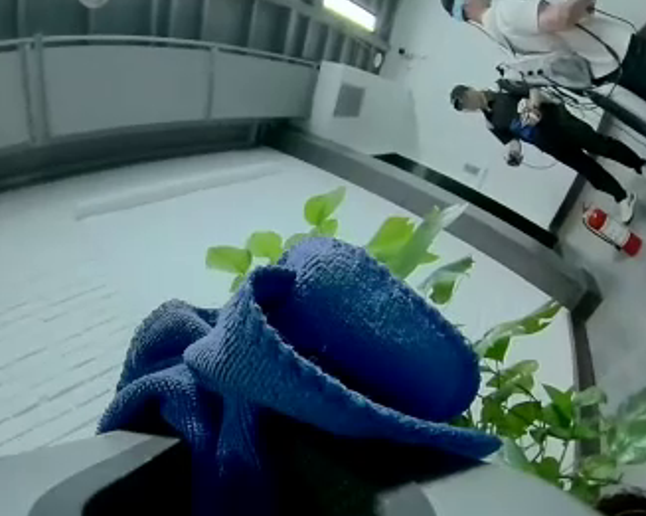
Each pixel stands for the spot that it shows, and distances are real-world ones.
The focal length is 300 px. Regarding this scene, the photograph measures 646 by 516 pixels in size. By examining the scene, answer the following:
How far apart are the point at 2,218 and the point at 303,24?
11.430ft

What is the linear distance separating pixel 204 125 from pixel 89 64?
128.2cm

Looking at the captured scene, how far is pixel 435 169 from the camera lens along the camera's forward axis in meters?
4.73

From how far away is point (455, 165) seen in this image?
456.4 cm

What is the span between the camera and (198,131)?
2.48 meters

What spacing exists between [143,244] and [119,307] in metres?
0.45

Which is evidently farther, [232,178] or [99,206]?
[232,178]

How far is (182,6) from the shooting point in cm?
179.3

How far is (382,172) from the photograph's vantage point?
2.75 metres

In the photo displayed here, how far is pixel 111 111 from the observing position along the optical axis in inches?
58.98

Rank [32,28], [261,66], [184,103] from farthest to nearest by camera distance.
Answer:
[261,66] > [184,103] > [32,28]

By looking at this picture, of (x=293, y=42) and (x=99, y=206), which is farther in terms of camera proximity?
(x=293, y=42)

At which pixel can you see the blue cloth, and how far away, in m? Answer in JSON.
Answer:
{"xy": [297, 372], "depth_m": 0.075}

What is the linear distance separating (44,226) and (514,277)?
3212 mm

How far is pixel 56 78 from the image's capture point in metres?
1.09

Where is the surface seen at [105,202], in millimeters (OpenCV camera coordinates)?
(-1224, -334, 1400)

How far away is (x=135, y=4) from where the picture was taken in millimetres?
1488

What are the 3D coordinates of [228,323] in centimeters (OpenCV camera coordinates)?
(-2.7, 1.9, 8.2)
